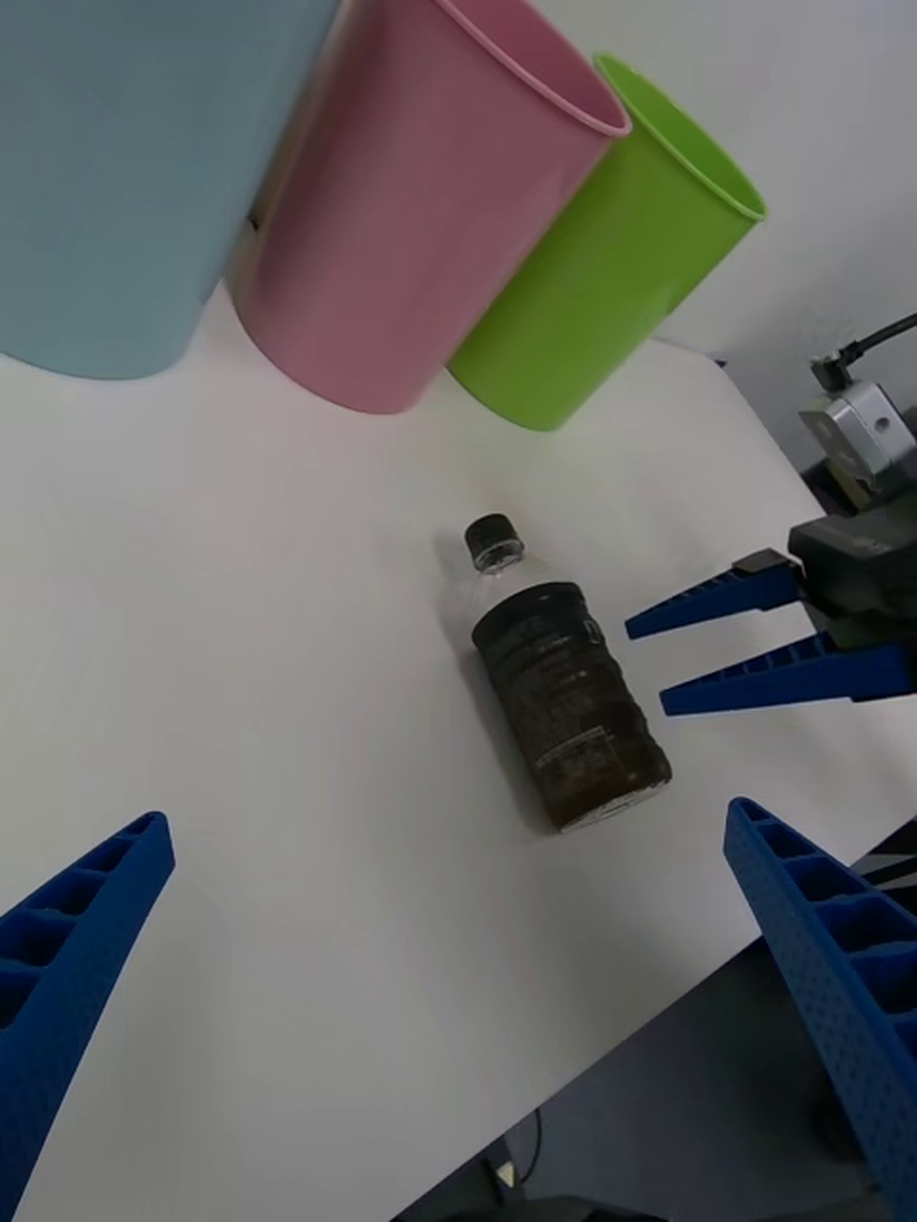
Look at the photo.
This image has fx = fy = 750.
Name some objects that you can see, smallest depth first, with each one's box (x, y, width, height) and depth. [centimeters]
1. light blue trash bin: [0, 0, 338, 378]; 30.0 cm
2. pink trash bin: [237, 0, 393, 412]; 37.2 cm
3. dark plastic bottle: [466, 514, 206, 317]; 37.3 cm
4. green trash bin: [449, 55, 317, 375]; 47.7 cm

